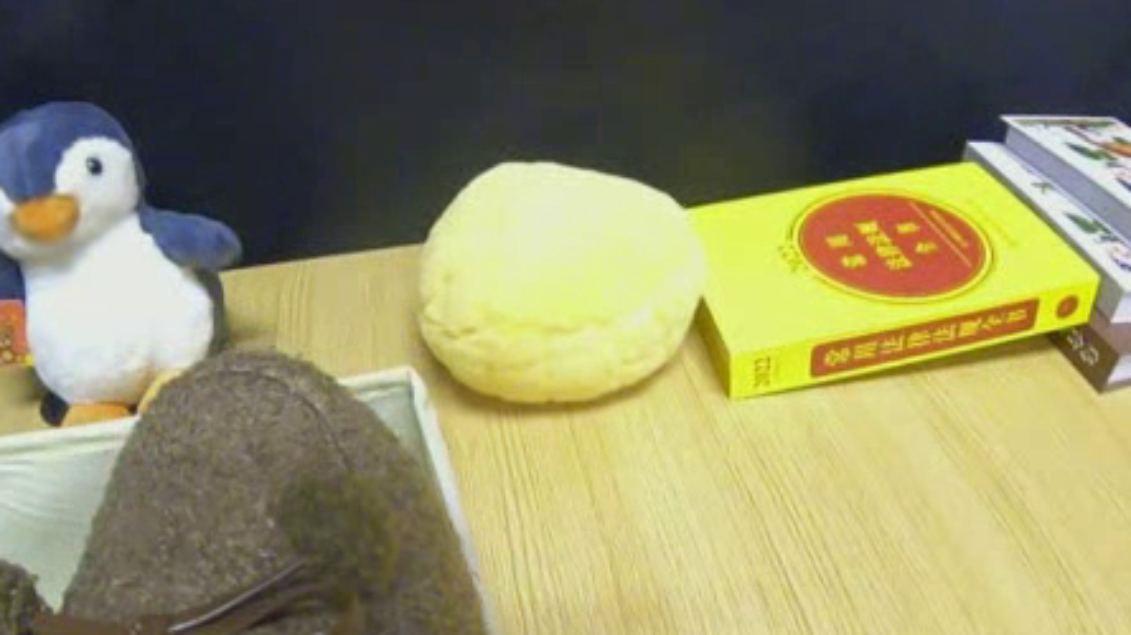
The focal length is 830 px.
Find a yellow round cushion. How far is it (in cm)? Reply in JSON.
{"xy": [560, 280], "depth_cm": 41.8}
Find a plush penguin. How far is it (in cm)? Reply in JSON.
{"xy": [92, 265], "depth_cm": 44.2}
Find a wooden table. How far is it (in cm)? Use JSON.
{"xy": [974, 633], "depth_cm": 32.0}
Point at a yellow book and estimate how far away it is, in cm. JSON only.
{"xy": [885, 278], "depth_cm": 47.3}
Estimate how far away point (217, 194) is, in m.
0.713
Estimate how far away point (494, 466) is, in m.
0.445
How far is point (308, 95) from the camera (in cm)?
65.4
